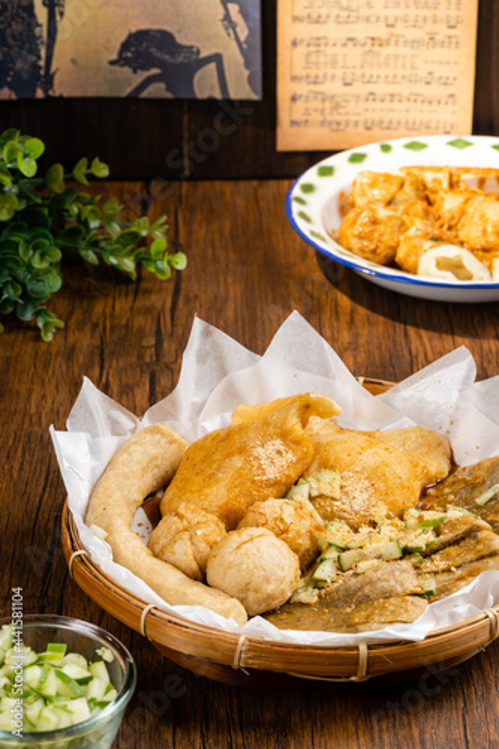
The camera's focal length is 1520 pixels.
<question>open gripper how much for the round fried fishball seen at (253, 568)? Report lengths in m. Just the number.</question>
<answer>0.044</answer>
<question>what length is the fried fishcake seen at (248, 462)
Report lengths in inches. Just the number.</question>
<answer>4.3</answer>
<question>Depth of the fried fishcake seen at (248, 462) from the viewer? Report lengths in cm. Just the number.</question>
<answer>81.2</answer>
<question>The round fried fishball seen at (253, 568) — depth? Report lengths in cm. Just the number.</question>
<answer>74.1</answer>
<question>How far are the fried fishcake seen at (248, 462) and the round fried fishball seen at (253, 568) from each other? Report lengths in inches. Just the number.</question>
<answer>3.4</answer>
